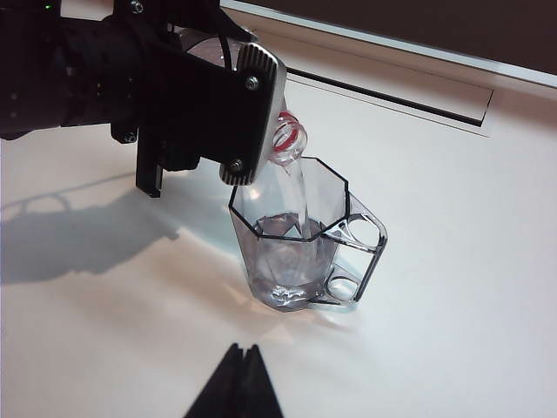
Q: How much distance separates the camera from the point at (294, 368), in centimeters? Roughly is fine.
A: Maybe 28 cm.
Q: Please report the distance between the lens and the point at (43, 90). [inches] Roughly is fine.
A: 7 in or so.
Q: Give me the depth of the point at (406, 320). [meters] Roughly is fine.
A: Approximately 0.31 m.
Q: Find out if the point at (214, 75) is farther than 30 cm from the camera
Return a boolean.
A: False
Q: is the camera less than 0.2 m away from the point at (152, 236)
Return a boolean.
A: False
